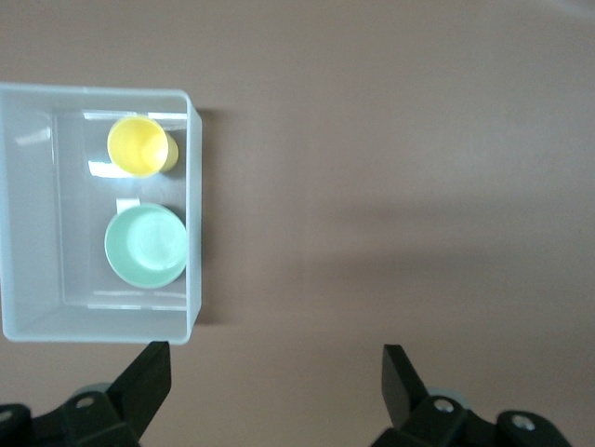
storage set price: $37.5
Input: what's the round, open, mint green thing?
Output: a small bowl or cup
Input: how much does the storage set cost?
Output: $37.5
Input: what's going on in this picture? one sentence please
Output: a see-through bin holding a yellow cup and a mint green bowl sits on a beige surface, with two black gripper fingers reaching in from the bottom.
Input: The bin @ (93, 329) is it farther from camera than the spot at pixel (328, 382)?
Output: no
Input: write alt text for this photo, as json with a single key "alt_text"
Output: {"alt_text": "a yellow cup and a mint green bowl inside a translucent bin on a plain beige surface, with black gripper fingers at the bottom edge"}
